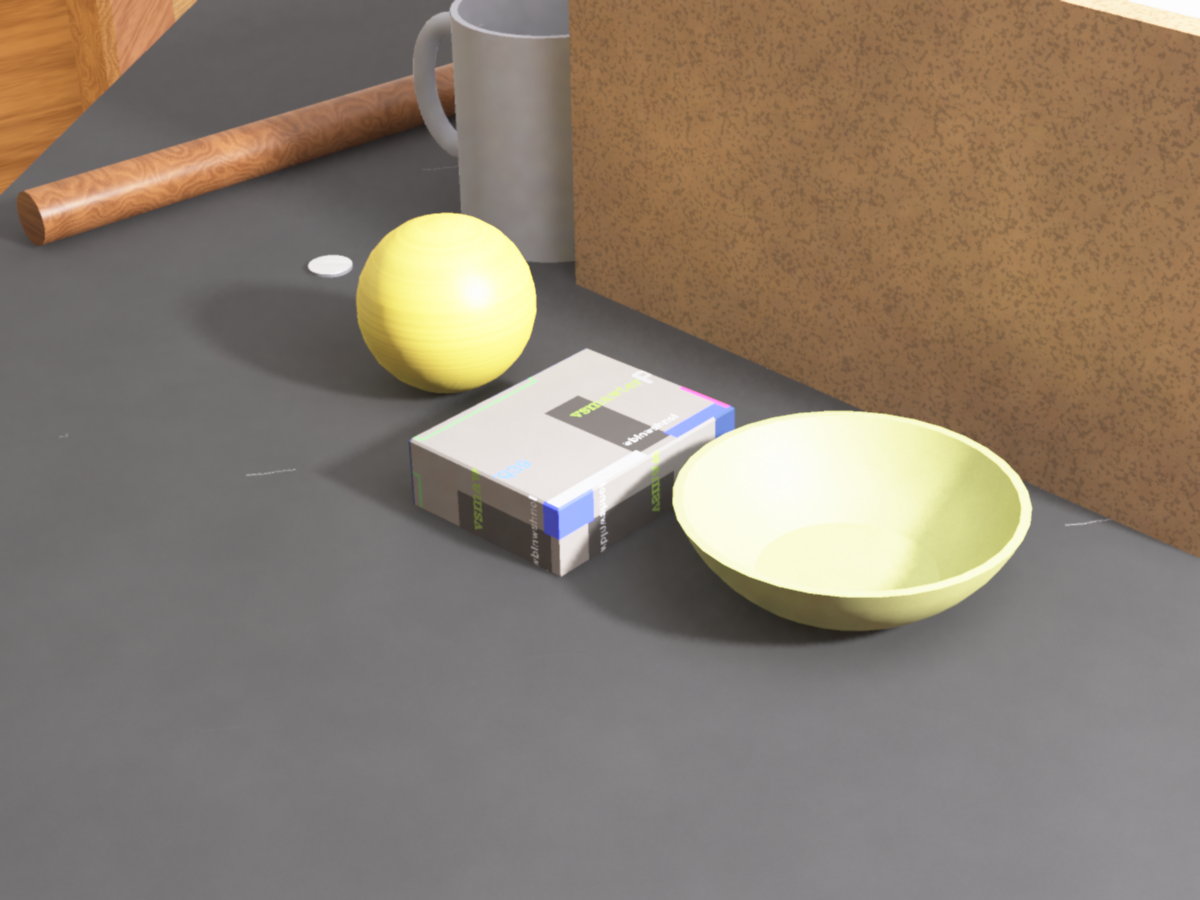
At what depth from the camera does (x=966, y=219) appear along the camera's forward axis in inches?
27.13

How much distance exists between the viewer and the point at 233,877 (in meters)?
0.544

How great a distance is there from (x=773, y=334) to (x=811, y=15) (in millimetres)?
128

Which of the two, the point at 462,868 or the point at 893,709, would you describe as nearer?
the point at 462,868

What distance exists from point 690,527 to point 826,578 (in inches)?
2.10

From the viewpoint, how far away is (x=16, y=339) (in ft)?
2.695

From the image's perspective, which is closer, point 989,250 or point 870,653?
point 870,653

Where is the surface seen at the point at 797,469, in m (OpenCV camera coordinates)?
(0.066, 0.007, 0.688)

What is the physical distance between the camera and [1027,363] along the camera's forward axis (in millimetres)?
692

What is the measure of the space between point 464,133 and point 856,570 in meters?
0.307

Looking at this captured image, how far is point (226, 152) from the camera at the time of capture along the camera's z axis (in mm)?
936

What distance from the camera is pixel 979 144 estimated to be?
0.673 metres

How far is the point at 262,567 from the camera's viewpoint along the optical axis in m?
0.674

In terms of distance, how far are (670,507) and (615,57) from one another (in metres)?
0.193

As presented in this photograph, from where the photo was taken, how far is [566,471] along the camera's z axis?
2.204ft

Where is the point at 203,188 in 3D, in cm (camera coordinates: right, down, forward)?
(-18.0, -11.9, 93.3)

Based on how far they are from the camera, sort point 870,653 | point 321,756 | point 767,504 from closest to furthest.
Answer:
point 321,756 → point 870,653 → point 767,504

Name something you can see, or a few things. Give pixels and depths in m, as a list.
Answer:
- coin (330,266): 0.871 m
- ball (446,303): 0.733 m
